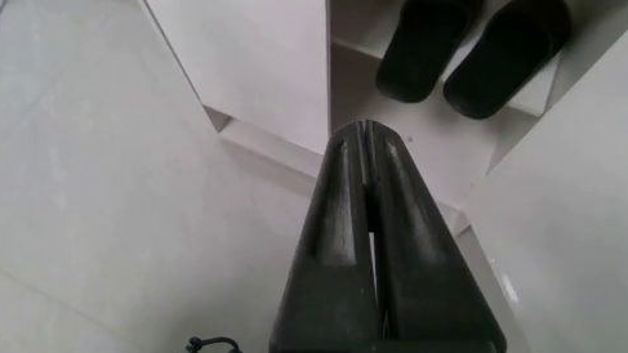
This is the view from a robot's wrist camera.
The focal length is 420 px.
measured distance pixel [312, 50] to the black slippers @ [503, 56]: 25.9 centimetres
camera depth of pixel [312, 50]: 53.9 centimetres
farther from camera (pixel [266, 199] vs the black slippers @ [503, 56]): pixel [266, 199]
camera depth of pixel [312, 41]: 52.2 centimetres
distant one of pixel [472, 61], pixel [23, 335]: pixel [23, 335]
